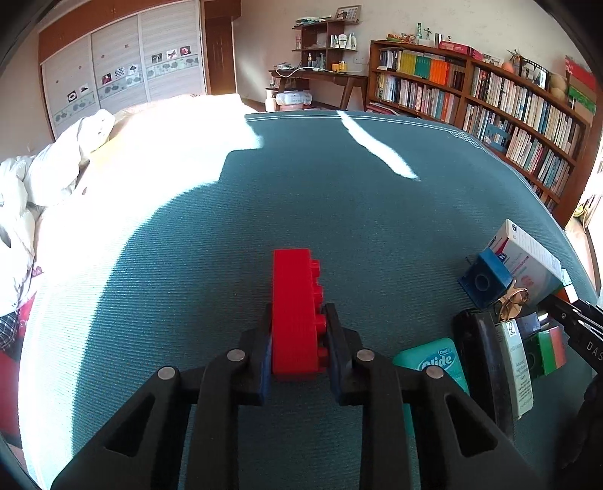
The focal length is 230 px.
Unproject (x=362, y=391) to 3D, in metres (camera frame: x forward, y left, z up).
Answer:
(0.063, -0.021, -0.045)

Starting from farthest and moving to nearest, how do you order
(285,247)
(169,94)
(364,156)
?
(169,94), (364,156), (285,247)

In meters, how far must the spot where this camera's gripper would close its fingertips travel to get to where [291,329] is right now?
0.04

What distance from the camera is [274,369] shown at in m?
0.08

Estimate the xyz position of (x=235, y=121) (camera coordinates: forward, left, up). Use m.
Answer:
(0.358, 0.111, 0.233)

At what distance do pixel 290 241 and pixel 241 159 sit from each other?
149 mm

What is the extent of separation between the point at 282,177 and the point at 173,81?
10.469 feet

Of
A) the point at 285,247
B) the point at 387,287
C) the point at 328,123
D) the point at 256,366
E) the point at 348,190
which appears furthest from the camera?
the point at 328,123

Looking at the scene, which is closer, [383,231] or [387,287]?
[387,287]

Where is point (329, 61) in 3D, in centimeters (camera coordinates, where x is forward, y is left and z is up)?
(164.8, -30.7, 182.5)

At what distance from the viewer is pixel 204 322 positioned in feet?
0.40

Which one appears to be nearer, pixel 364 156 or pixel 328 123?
pixel 364 156

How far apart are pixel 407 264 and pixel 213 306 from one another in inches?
5.18

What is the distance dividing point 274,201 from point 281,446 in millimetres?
179

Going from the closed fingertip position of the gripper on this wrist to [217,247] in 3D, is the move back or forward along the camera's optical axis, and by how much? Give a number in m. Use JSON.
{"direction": "forward", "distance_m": 0.031}

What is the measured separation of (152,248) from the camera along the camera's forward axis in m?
0.16

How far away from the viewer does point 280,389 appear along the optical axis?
0.323 ft

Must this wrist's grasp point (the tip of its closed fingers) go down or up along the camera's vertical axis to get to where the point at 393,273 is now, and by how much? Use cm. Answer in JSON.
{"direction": "up", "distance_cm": 2.1}

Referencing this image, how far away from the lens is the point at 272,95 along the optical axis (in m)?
2.37

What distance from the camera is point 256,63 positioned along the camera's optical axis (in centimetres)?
288.8

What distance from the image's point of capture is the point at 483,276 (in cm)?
12.0

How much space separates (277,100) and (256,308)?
2727mm

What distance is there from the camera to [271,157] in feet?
0.83

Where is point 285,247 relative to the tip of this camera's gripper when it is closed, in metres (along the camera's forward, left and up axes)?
(0.030, 0.008, 0.038)

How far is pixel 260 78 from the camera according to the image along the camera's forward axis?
3015mm

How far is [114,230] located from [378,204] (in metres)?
0.26

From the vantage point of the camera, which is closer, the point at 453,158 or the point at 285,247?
the point at 285,247
